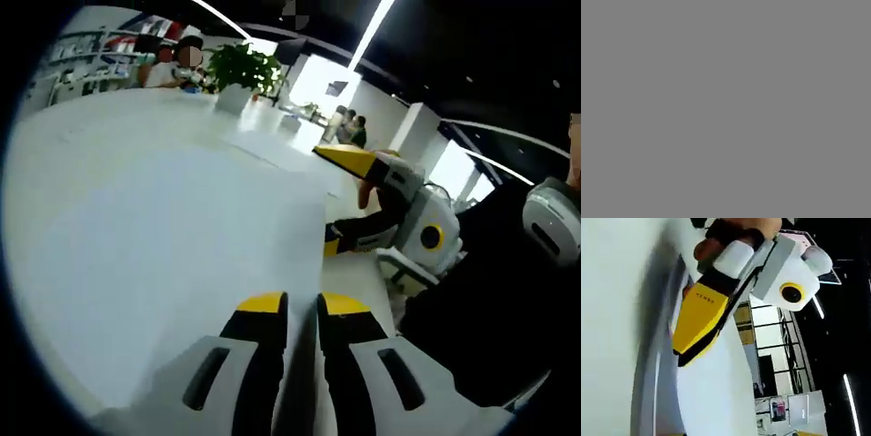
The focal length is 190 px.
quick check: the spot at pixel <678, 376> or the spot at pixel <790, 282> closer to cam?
The spot at pixel <678, 376>

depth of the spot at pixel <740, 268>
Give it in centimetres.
About 13.3 cm

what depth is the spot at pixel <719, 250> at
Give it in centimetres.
About 17.3 cm

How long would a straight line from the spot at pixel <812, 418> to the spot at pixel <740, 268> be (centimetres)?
About 561.1 cm

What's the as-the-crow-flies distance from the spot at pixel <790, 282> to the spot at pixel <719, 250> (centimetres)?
About 7.9 cm

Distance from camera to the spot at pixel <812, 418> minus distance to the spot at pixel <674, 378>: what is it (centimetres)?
About 429.9 cm

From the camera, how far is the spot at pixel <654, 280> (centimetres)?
About 16.8 cm

